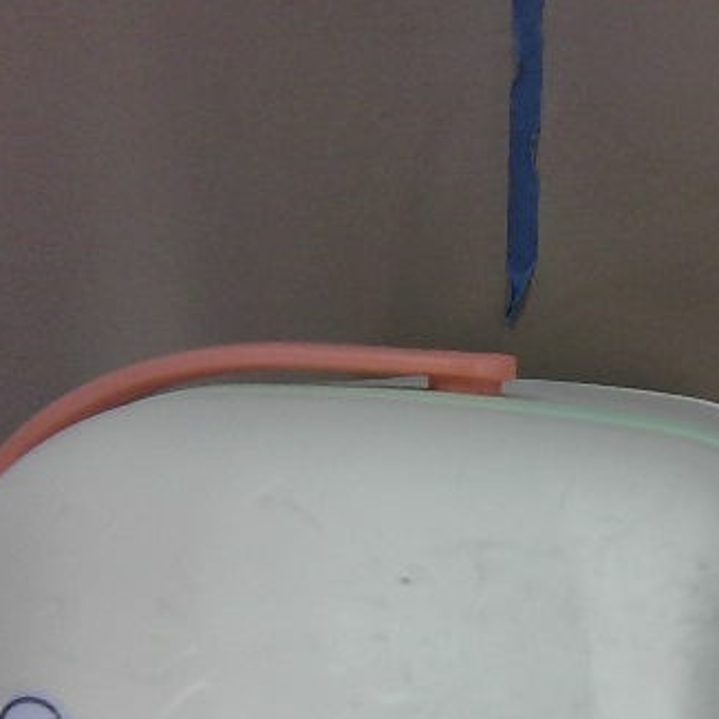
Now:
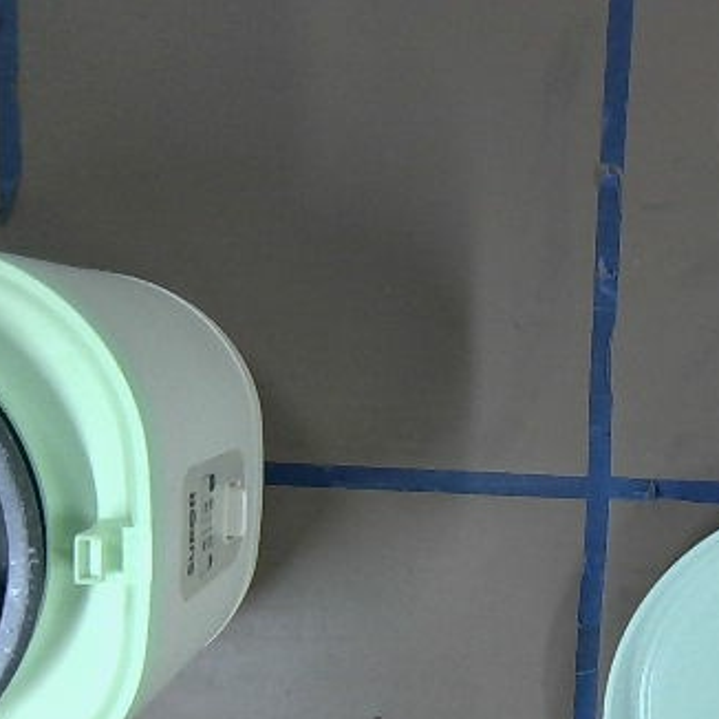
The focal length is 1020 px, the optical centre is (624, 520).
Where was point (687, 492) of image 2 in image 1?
out of view
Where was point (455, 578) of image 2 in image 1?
out of view
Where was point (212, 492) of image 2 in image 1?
out of view
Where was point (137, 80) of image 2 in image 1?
[689, 137]
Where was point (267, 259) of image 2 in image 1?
out of view
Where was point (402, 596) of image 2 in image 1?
out of view
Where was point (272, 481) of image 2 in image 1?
out of view
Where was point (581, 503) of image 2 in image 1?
out of view
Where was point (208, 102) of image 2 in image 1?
out of view
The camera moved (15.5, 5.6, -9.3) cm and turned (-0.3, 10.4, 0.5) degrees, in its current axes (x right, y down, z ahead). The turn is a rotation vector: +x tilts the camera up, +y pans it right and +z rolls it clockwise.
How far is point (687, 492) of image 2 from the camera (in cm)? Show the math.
Same point in image 1: out of view, so can't triangulate
Depth by eye ≈ 45.1 cm
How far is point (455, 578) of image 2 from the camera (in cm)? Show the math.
Same point in image 1: out of view, so can't triangulate
Depth by eye ≈ 45.2 cm
